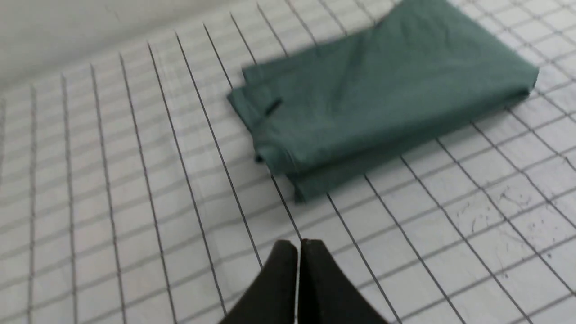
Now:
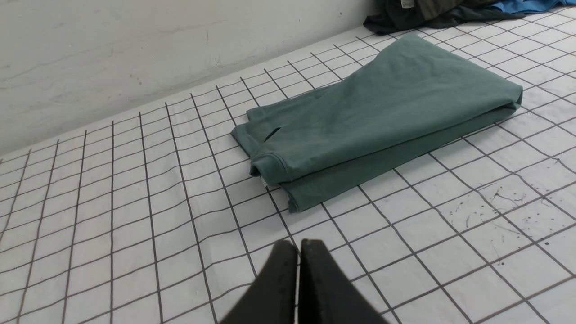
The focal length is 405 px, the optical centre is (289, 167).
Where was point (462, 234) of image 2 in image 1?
[468, 240]
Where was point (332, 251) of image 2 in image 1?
[337, 252]
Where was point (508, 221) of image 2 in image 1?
[513, 227]
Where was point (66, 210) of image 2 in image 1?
[58, 182]
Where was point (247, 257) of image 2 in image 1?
[254, 253]
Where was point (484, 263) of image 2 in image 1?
[488, 274]
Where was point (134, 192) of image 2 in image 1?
[129, 164]
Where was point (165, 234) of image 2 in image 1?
[168, 221]
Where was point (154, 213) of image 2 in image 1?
[153, 194]
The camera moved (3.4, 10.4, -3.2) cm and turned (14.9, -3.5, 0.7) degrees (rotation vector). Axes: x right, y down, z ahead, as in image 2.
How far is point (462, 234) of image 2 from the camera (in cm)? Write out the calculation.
Same point in image 1: (468, 240)
Lens distortion: small
Corrected for the turn = (468, 240) rotated by (-14.9, 3.5, -0.7) degrees = (518, 359)
Shift in y = 359 - 234 = 125 px
Pixels from centre = 359 - 167 = 192 px
Depth = (focal length * move down - pixels from centre * move ahead) / shift = (405 * 10.4 - 192 * (-3.2)) / 125 = (4212 - (-614.4)) / 125 = 4826.4 / 125 = 38.6 cm
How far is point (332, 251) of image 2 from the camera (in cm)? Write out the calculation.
Same point in image 1: (337, 252)
Lens distortion: small
Corrected for the turn = (337, 252) rotated by (-14.9, 3.5, -0.7) degrees = (370, 372)
Shift in y = 372 - 251 = 121 px
Pixels from centre = 372 - 167 = 205 px
Depth = (focal length * move down - pixels from centre * move ahead) / shift = (405 * 10.4 - 205 * (-3.2)) / 121 = (4212 - (-656)) / 121 = 4868 / 121 = 40.2 cm
